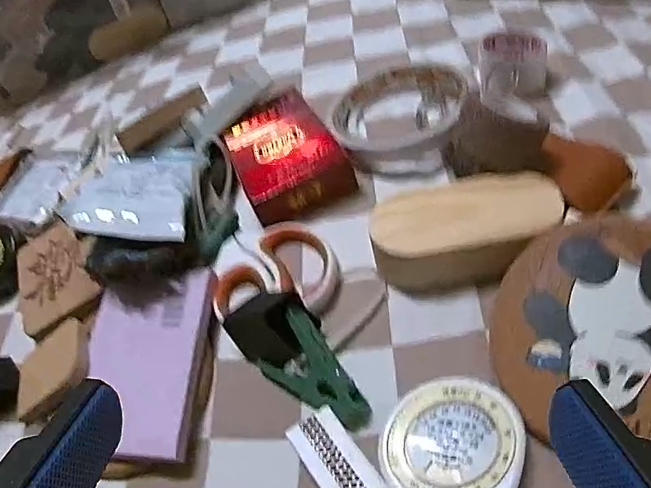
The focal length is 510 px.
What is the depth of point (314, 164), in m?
0.258
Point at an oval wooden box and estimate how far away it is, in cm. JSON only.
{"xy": [464, 223], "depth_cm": 20.8}
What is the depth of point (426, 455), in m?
0.162
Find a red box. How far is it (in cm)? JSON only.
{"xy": [288, 158], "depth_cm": 26.6}
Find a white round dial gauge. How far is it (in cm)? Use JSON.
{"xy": [453, 440], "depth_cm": 16.2}
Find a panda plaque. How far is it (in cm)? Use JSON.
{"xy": [613, 321], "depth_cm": 16.9}
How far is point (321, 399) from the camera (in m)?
0.192
